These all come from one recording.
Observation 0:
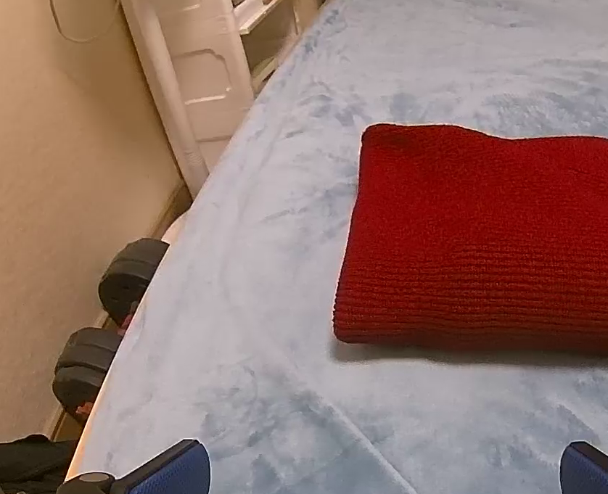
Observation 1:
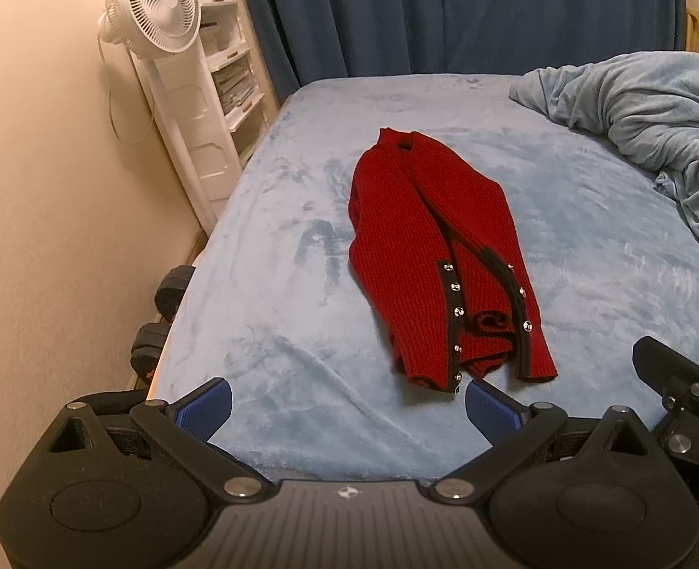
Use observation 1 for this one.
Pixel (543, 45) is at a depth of 111 cm.
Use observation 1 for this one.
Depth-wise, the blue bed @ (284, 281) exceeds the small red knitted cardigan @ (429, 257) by 8 cm.
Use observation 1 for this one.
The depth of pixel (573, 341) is 39 cm.
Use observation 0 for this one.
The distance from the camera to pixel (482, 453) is 33 cm.
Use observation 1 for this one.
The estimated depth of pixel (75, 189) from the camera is 71 cm.
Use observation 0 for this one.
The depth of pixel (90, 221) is 105 cm.
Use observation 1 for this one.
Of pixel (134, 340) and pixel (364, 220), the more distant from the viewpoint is pixel (134, 340).
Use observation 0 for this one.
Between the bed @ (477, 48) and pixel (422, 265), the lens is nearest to pixel (422, 265).
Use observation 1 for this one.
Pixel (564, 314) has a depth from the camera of 43 cm.
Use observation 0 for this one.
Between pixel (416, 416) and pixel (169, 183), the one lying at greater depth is pixel (169, 183).
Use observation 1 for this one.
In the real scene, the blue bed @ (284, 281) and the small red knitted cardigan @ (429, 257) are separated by 22 cm, point to point.
